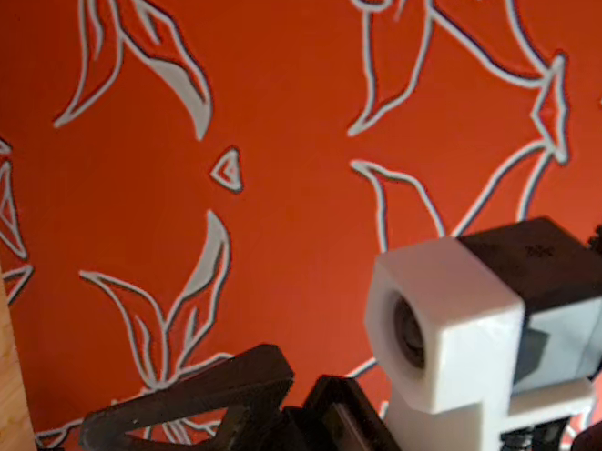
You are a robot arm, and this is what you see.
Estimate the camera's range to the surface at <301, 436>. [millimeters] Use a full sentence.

The distance from the camera to the surface at <301, 436> comes out to 248 millimetres.

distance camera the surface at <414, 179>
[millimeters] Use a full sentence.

The surface at <414, 179> sits 692 millimetres from the camera.

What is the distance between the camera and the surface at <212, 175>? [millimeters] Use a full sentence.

The camera depth at the surface at <212, 175> is 684 millimetres.

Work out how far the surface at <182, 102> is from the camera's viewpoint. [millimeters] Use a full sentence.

The surface at <182, 102> is at a depth of 676 millimetres.

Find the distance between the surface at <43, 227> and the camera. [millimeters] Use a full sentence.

Relative to the camera, the surface at <43, 227> sits at a depth of 680 millimetres.

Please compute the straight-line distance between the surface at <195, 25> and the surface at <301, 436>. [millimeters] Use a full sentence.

Taking depth into account, the surface at <195, 25> and the surface at <301, 436> are 516 millimetres apart.

